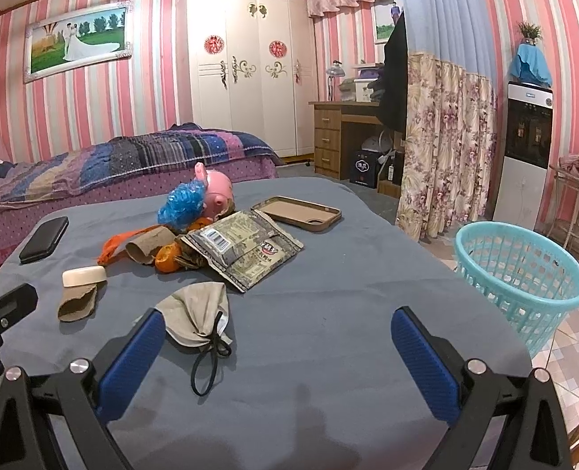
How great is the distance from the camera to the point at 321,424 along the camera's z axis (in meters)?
0.15

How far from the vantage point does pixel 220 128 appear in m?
2.56

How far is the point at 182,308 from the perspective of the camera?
0.781 feet

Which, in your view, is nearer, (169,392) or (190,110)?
(169,392)

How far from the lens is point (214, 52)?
2.22m

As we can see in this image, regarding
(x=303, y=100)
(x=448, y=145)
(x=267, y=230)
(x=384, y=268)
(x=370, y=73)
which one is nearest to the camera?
(x=384, y=268)

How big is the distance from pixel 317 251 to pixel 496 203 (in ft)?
6.04

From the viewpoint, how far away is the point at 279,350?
0.691 ft

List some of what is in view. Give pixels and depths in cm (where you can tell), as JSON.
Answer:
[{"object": "water dispenser", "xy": [524, 150]}, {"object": "foil snack bag", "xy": [247, 243], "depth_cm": 32.2}, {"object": "used beige face mask", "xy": [198, 308], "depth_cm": 22.9}, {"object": "turquoise basket", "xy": [520, 274]}, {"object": "brown phone case", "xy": [298, 213]}]

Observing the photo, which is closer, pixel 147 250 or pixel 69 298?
pixel 69 298

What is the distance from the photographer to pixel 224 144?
4.308 feet

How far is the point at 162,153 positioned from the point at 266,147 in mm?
537

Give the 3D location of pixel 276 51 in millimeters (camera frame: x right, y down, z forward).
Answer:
(-123, -2040, 2551)

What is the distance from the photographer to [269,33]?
241.9 cm

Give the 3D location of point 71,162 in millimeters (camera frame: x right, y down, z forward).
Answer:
(-1311, -432, 1227)

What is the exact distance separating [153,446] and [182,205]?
305mm

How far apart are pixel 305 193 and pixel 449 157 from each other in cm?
102.5

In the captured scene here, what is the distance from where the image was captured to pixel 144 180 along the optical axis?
43.91 inches
